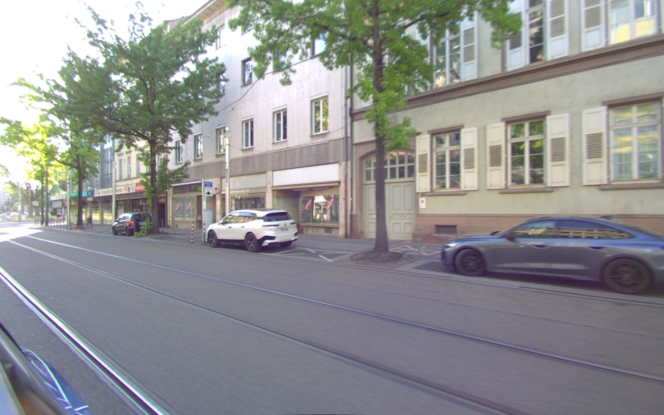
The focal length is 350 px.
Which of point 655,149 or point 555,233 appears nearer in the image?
point 555,233

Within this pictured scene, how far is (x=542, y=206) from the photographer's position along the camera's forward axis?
11.7 m

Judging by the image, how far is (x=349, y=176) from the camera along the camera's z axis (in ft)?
56.2

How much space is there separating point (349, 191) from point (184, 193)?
20052 millimetres

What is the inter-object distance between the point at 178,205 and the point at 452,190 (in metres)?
23.6

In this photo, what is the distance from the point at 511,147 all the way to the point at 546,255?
21.4 ft

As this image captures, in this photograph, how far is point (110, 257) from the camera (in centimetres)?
1231

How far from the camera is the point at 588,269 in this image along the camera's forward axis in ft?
22.4

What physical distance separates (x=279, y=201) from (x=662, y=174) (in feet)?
56.2

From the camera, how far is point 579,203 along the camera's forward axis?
11.0 m

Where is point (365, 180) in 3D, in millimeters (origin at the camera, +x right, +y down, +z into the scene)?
(1911, -1240, 16985)

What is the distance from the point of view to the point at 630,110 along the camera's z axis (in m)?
10.8

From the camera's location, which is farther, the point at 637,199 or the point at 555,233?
the point at 637,199

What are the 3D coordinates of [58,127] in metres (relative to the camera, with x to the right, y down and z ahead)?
(-26.90, -7.64, 34.55)

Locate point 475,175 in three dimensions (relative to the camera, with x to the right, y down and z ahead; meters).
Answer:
(5.64, -1.12, 13.11)

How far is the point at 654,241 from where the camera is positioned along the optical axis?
6.33 m

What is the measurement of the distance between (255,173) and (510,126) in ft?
48.6

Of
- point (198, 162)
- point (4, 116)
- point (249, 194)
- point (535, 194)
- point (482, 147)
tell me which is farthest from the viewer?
point (4, 116)

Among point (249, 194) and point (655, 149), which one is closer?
point (655, 149)

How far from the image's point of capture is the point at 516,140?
1243 centimetres

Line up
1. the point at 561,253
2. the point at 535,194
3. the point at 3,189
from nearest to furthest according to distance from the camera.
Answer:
1. the point at 561,253
2. the point at 535,194
3. the point at 3,189

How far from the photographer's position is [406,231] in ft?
50.7

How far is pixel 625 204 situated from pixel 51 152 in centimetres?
4081
